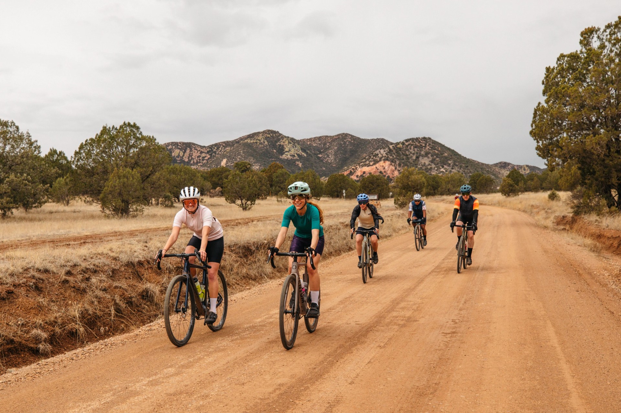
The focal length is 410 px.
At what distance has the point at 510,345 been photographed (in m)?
5.72

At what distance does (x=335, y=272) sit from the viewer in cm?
1273

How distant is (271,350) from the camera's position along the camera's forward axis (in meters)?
5.77

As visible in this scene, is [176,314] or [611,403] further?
[176,314]

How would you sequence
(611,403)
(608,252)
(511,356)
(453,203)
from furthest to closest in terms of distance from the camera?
1. (453,203)
2. (608,252)
3. (511,356)
4. (611,403)

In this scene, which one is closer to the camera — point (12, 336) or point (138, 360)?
point (138, 360)

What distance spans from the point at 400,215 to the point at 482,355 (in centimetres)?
3212

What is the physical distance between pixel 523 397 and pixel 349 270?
29.1ft

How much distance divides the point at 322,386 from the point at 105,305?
6.08 m

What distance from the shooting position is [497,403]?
13.2 ft

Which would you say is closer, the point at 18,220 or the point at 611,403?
the point at 611,403

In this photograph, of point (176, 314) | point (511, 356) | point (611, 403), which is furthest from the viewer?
point (176, 314)

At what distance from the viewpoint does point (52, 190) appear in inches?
1741

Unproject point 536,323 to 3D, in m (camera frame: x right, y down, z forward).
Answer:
(3.70, 1.92, 6.78)

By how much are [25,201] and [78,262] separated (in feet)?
83.8

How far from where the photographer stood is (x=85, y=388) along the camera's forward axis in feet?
15.6

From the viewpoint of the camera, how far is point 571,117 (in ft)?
82.0

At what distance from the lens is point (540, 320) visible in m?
6.93

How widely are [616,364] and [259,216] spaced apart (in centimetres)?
3214

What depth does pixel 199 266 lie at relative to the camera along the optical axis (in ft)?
21.3

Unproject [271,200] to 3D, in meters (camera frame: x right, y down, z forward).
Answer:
(-7.09, -1.18, 75.25)

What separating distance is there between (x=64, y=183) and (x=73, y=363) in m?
47.5

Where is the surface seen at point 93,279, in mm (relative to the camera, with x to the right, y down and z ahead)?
(-4864, 1635, 9289)
